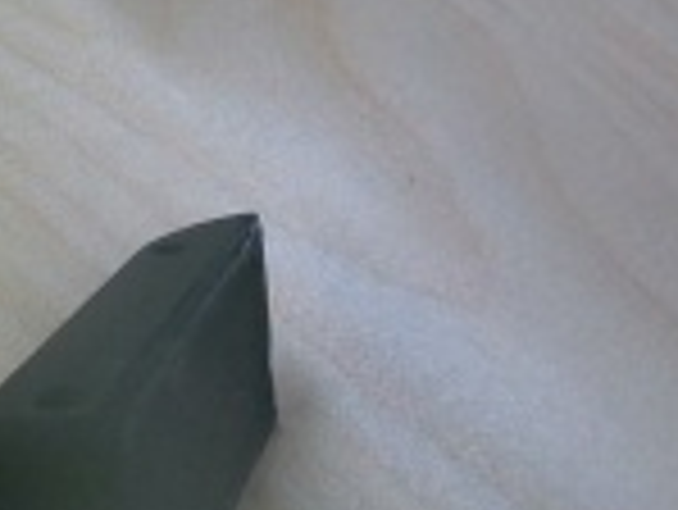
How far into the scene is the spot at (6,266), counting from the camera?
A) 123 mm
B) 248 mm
A
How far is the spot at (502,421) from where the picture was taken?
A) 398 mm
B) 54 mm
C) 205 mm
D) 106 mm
D
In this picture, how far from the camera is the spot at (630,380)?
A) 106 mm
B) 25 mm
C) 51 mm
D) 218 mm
A
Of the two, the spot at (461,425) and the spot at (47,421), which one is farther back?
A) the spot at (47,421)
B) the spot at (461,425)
B
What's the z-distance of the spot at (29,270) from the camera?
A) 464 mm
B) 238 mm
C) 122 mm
C
